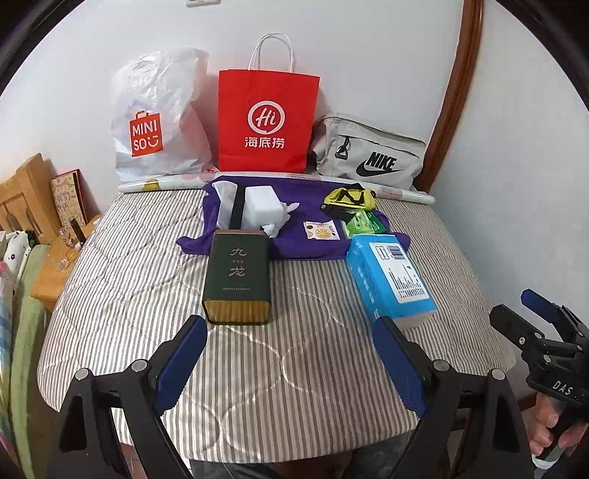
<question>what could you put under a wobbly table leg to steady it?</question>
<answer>a folded piece of cardboard</answer>
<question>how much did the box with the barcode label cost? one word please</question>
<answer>unknown</answer>
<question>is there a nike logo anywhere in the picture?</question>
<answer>yes, there is</answer>
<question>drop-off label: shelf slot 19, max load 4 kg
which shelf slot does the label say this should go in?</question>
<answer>it should go in shelf slot 19.</answer>
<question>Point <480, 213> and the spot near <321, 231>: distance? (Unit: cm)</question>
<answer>approx. 55.2 cm</answer>
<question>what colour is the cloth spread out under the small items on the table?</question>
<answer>dark purple</answer>
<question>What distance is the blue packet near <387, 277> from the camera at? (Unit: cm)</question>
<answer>approx. 30.1 cm</answer>
